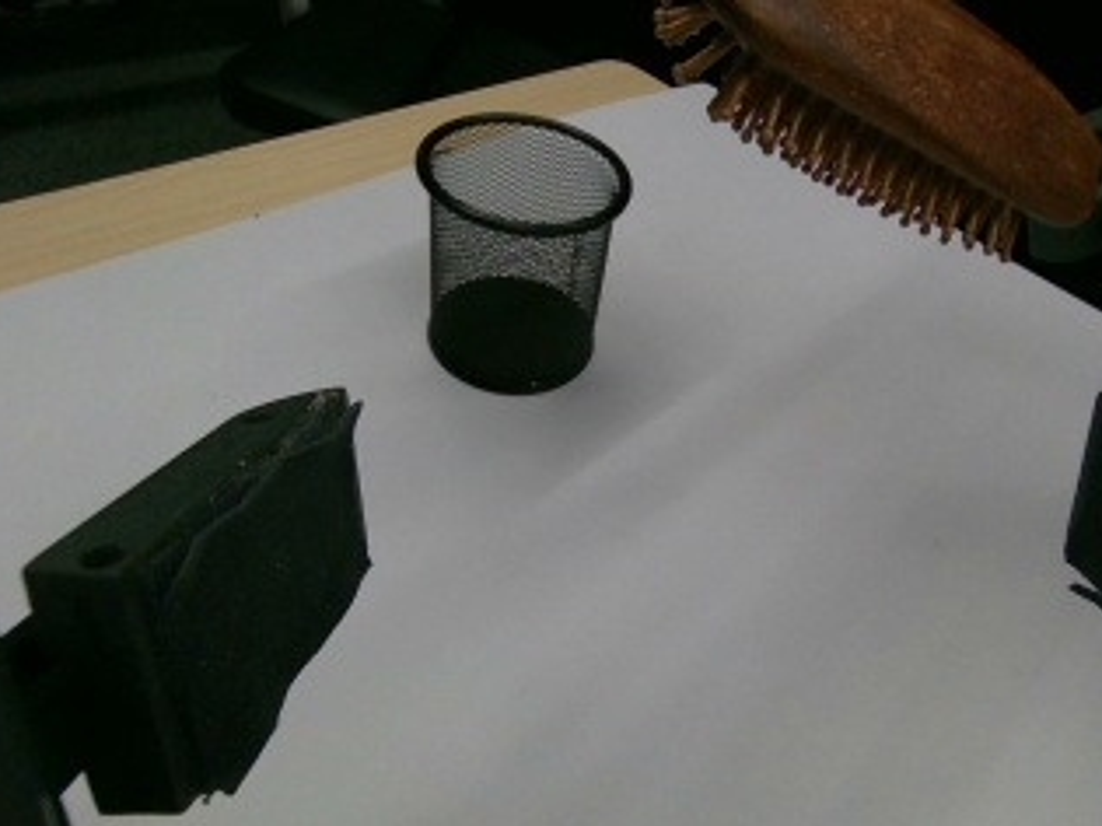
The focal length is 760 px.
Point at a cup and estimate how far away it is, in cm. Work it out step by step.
Pixel: (526, 183)
Edge pixels: (523, 117), (523, 393)
Apparent size = 393 - 117 = 276 px
True size: about 12.8 cm
Distance from the camera = focal length * true size / apparent size = 760 * 12.8 / 276 = 35.2 cm
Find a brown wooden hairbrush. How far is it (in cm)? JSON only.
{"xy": [876, 89], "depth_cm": 17.4}
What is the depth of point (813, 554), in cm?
34.0
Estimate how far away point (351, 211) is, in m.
0.435
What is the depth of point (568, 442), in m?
0.354
